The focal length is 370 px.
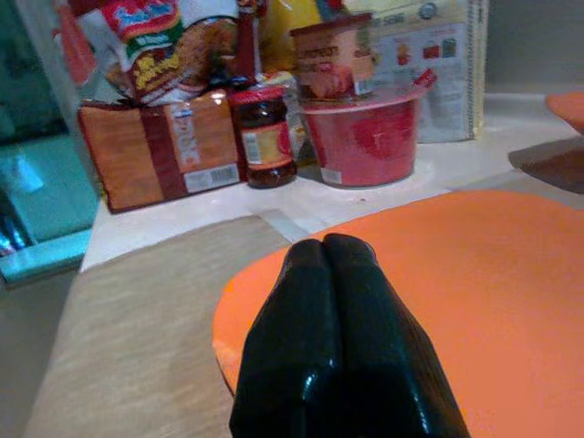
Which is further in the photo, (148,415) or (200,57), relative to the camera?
(200,57)

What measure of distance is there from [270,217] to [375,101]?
0.144m

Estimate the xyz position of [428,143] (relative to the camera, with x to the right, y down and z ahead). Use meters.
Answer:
(0.173, -0.096, 0.476)

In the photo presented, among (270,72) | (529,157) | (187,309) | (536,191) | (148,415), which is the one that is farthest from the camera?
(270,72)

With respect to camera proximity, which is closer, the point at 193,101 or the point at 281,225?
the point at 281,225

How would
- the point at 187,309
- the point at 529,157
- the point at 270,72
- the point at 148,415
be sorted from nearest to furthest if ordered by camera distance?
the point at 148,415 < the point at 187,309 < the point at 529,157 < the point at 270,72

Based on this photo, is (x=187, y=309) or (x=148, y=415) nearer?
(x=148, y=415)

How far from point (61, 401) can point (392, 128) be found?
12.60 inches

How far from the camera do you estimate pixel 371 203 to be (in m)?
0.342

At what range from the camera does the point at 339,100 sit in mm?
383

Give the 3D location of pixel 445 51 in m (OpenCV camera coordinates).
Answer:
(0.170, -0.187, 0.412)

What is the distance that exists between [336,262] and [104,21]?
40.3 centimetres

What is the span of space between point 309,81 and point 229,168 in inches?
5.40

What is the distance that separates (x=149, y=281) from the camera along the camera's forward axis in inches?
10.69

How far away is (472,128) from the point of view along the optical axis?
0.451 m

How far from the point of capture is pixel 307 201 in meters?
0.377

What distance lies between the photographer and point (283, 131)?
1.346 feet

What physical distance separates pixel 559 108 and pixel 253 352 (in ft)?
1.164

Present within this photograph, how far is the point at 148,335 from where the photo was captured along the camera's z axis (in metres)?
0.216

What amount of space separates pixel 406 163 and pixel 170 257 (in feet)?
0.802

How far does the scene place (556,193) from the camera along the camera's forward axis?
0.294 metres

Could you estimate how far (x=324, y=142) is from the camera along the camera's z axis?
14.65 inches

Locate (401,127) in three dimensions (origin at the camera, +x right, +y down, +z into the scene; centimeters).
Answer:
(10.2, -8.7, 35.4)
